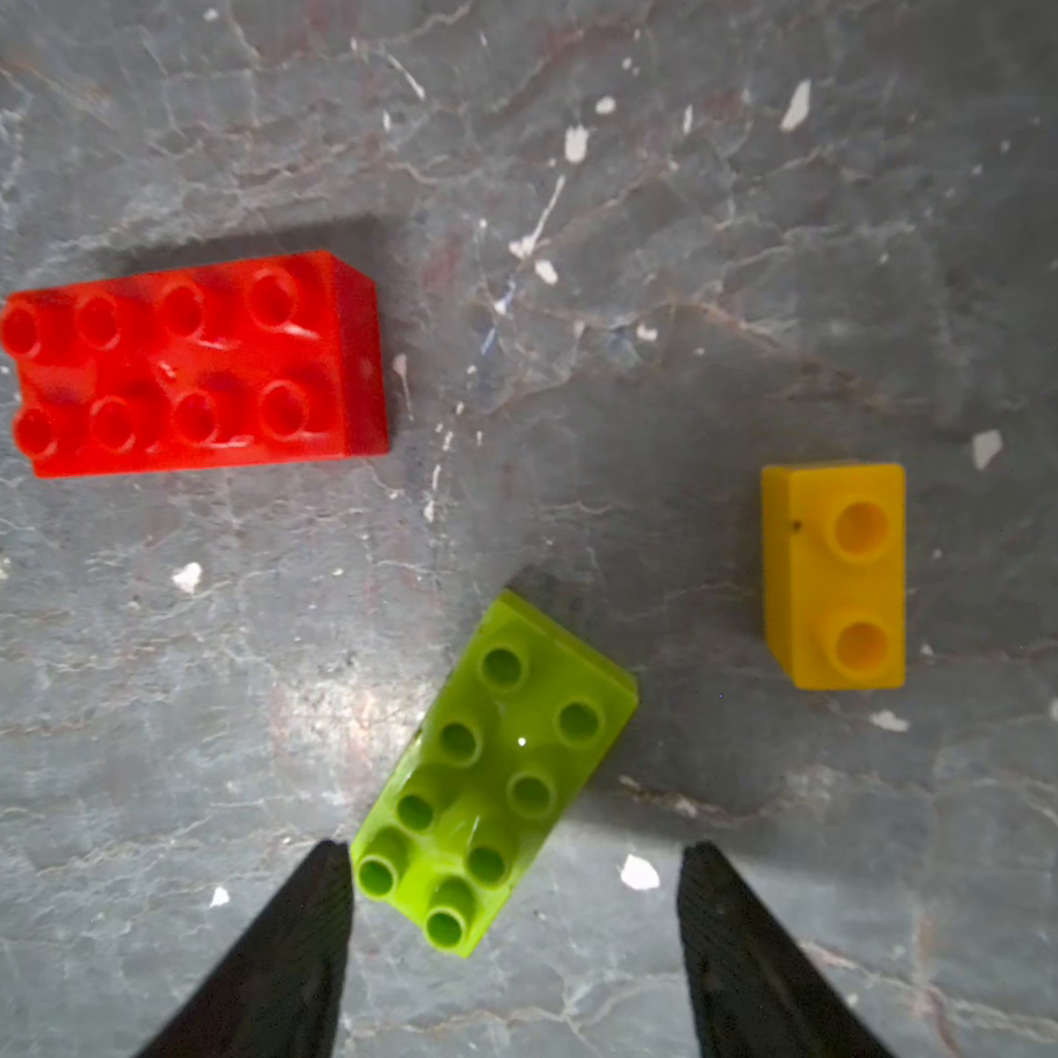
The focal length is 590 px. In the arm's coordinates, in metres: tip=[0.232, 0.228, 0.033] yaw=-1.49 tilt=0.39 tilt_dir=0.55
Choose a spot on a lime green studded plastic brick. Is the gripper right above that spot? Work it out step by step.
Lime green studded plastic brick: at (533, 707)
Going straight down, the gripper lands at: (540, 826)
Error right in the picture ≈ -0.001 m
Error up in the picture ≈ 0.020 m
Picture right, in the arm's axes = (cos(yaw), sin(yaw)) = (cos(-1.49), sin(-1.49)) = (0.081, -0.997)
Picture up, in the arm's axes = (-sin(yaw), cos(yaw)) = (0.997, 0.081)
Move = error right * picture right + error up * picture up = -0.001 * (0.081, -0.997) + 0.020 * (0.997, 0.081) = (0.020, 0.003) m
Goal = tip + move = (0.232, 0.228) + (0.020, 0.003) = (0.252, 0.231) m
Length of the move = sqrt(0.020^2 + 0.003^2) = 0.02022 m
Lined up (within 0.02 m)? 0.02022 >= 0.02, so no
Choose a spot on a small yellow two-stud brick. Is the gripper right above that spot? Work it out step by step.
Small yellow two-stud brick: at (833, 523)
Going straight down, the gripper lands at: (540, 826)
Error right in the picture ≈ 0.042 m
Error up in the picture ≈ 0.053 m
Picture right, in the arm's axes = (cos(yaw), sin(yaw)) = (cos(-1.49), sin(-1.49)) = (0.081, -0.997)
Picture up, in the arm's axes = (-sin(yaw), cos(yaw)) = (0.997, 0.081)
Move = error right * picture right + error up * picture up = 0.042 * (0.081, -0.997) + 0.053 * (0.997, 0.081) = (0.056, -0.038) m
Goal = tip + move = (0.232, 0.228) + (0.056, -0.038) = (0.288, 0.190) m
Length of the move = sqrt(0.056^2 + (-0.038)^2) = 0.068 m
Lined up (within 0.02 m)? 0.068 >= 0.02, so no
